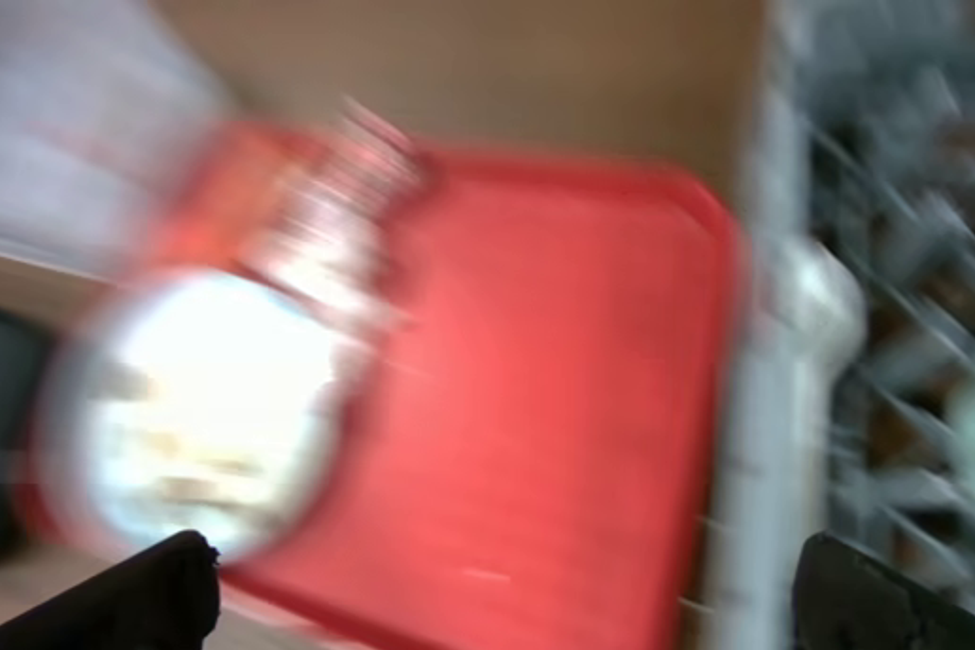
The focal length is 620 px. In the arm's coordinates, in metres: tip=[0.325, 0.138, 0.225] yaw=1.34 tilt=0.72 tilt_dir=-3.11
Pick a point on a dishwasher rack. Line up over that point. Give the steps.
Dishwasher rack: pixel (932, 161)
Going straight down, the gripper lands at: (608, 520)
Error right in the image ≈ 0.175 m
Error up in the image ≈ 0.181 m
Image right, in the arm's axes = (cos(yaw), sin(yaw)) = (cos(1.34), sin(1.34)) = (0.229, 0.973)
Image up, in the arm's axes = (-sin(yaw), cos(yaw)) = (-0.973, 0.229)
Move = error right × image right + error up × image up = 0.175 × (0.229, 0.973) + 0.181 × (-0.973, 0.229) = (-0.136, 0.212) m
Target = tip + move = (0.325, 0.138) + (-0.136, 0.212) = (0.189, 0.350) m
Length of the move = √((-0.136)² + 0.212²) = 0.252 m
Already lined up (within 0.02 m)? 0.252 ≥ 0.02, so no
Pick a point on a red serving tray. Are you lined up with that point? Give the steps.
Red serving tray: pixel (486, 554)
Going straight down, the gripper lands at: (608, 520)
Error right in the image ≈ -0.066 m
Error up in the image ≈ -0.019 m
Image right, in the arm's axes = (cos(yaw), sin(yaw)) = (cos(1.34), sin(1.34)) = (0.229, 0.973)
Image up, in the arm's axes = (-sin(yaw), cos(yaw)) = (-0.973, 0.229)
Move = error right × image right + error up × image up = -0.066 × (0.229, 0.973) + (-0.019) × (-0.973, 0.229) = (0.003, -0.069) m
Target = tip + move = (0.325, 0.138) + (0.003, -0.069) = (0.328, 0.069) m
Length of the move = √(0.003² + (-0.069)²) = 0.069 m
Lined up (within 0.02 m)? 0.069 ≥ 0.02, so no
